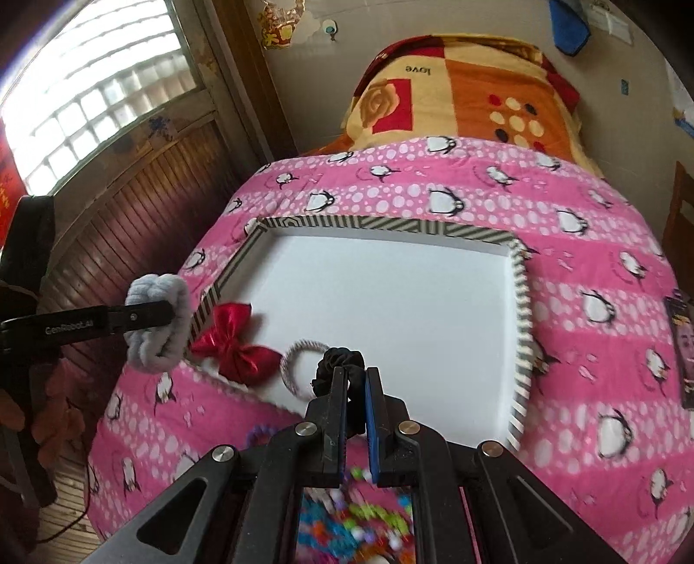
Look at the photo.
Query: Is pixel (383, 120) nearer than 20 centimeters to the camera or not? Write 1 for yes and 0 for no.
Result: 0
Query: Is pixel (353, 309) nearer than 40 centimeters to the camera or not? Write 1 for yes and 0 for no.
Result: 1
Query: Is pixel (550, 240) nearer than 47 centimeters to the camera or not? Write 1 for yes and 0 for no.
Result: 1
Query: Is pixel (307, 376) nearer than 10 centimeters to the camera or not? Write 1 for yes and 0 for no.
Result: 0
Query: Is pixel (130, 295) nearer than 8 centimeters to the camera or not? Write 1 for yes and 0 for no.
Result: 0
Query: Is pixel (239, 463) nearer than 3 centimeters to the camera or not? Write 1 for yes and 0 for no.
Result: 0
